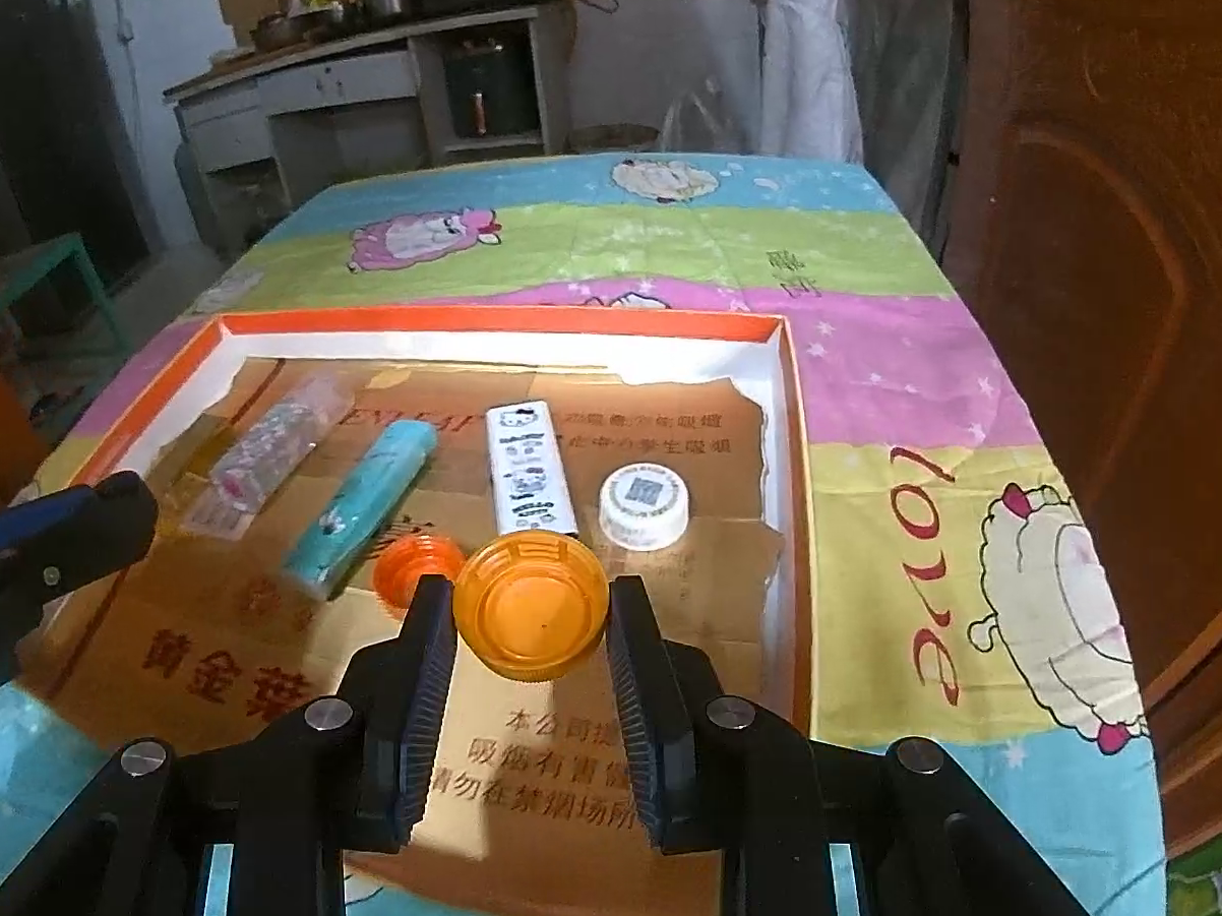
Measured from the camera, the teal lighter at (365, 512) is 22 cm away.
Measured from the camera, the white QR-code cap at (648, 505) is 20 cm away.
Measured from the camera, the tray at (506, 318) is 28 cm away.
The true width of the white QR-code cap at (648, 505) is 3 cm.
